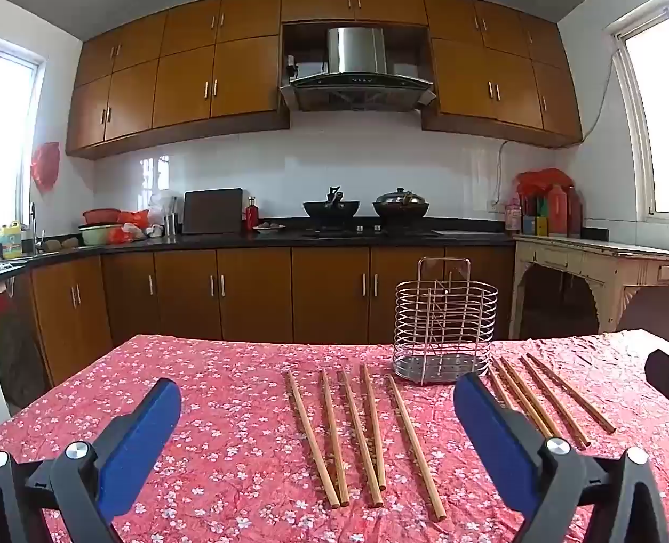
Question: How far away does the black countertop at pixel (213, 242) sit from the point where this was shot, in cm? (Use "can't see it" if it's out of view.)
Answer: 156

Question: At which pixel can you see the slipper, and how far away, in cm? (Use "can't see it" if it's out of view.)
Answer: can't see it

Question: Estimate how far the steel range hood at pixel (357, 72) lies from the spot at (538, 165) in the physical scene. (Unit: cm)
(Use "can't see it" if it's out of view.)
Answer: 147

